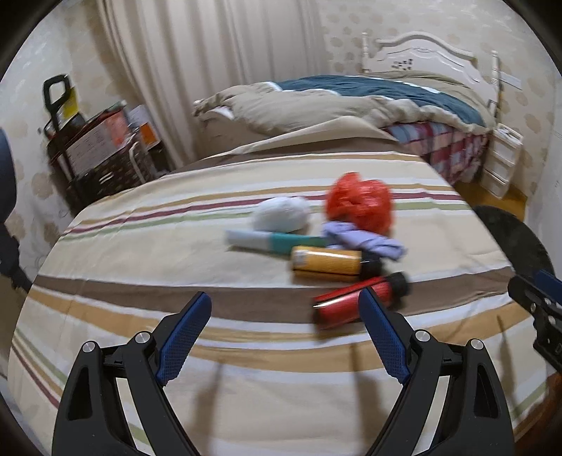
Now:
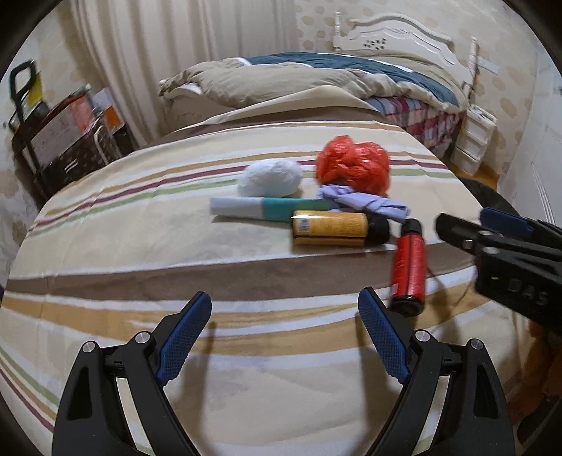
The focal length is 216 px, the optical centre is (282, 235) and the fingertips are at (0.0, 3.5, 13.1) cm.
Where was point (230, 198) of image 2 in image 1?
[242, 231]
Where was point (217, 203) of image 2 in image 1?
[231, 235]
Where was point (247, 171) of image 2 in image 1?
[260, 207]
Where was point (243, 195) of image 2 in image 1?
[255, 229]
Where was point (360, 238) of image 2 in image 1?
[352, 275]
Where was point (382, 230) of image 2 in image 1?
[374, 269]
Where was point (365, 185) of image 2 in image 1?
[367, 223]
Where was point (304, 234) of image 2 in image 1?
[300, 269]
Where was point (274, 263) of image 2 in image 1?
[274, 291]
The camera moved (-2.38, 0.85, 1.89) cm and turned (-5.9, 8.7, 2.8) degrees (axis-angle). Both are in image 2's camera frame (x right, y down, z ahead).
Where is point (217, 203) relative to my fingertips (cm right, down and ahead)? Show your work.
Match in image 1: (231, 235)
Lens distortion: too large to triangulate
Depth ~ 16.7 cm
Right of the camera ~ -5.2 cm
Down from the camera ~ -2.6 cm
From the fingertips = (right, down, depth) - fingertips = (-5.2, -2.6, 16.7) - (0.0, 3.5, 13.1) = (-5.2, -6.1, 3.6) cm
Between the fingers? no
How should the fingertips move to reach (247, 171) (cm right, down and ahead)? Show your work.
Match in image 1: (260, 207)
Lens distortion: small
Corrected for the turn = (260, 207) rotated by (5.9, -8.7, -2.8) degrees = (223, 185)
Disparity in x = 223 - 247 = -24 px
Pixels from centre = 223 - 282 = -59 px
Depth = (focal length * move right - pixels from centre * move ahead) / disparity = (216 * (-2.38) - (-59) * 1.89) / (-24) = (-514.08 - (-111.51)) / (-24) = -402.57 / (-24) = 16.8 cm
Right of the camera ~ -2.8 cm
Down from the camera ~ -5.2 cm
From the fingertips = (right, down, depth) - fingertips = (-2.8, -5.2, 16.8) - (0.0, 3.5, 13.1) = (-2.8, -8.7, 3.7) cm
Between the fingers? no
